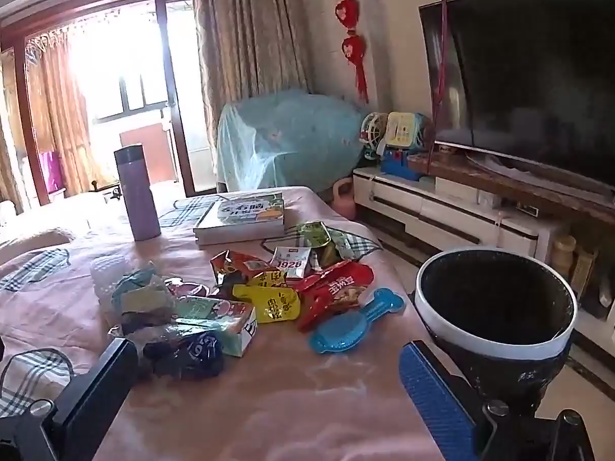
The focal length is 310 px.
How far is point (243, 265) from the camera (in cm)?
35.0
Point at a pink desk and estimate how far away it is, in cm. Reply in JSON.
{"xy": [260, 452], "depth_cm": 19.0}
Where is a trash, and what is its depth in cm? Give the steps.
Location: (258, 293)
Edge pixels: (266, 286), (266, 323)
Apparent size = 323 − 286 = 37 px
Actual size ≈ 4.0 cm
Depth = focal length × actual size ÷ apparent size = 310 × 4.0 ÷ 37 = 33.5 cm
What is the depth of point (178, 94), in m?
2.396
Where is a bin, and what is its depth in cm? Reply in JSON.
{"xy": [495, 304], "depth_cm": 34.1}
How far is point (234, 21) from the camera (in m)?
2.104
